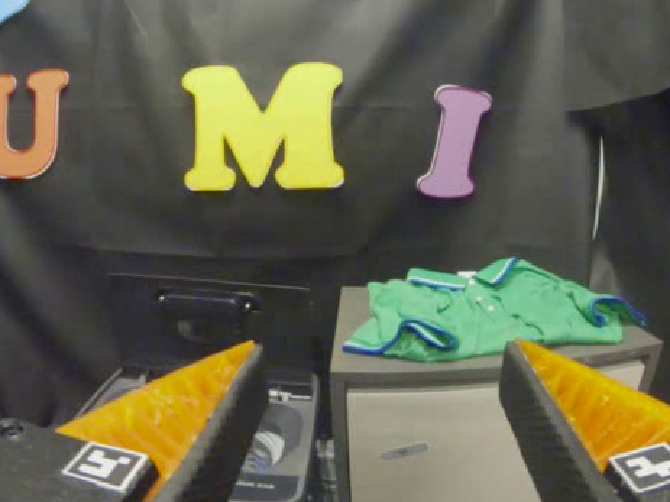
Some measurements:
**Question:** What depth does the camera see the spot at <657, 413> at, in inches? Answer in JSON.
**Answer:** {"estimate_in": 3.5}

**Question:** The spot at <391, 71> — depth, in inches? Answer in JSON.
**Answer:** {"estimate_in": 37.9}

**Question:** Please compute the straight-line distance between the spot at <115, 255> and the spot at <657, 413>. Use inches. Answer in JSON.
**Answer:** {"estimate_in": 45.8}

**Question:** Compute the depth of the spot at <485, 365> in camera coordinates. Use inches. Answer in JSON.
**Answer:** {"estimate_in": 18.8}

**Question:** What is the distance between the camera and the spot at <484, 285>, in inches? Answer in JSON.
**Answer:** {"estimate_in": 26.5}

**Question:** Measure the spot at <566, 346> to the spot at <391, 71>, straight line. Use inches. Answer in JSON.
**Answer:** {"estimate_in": 30.4}

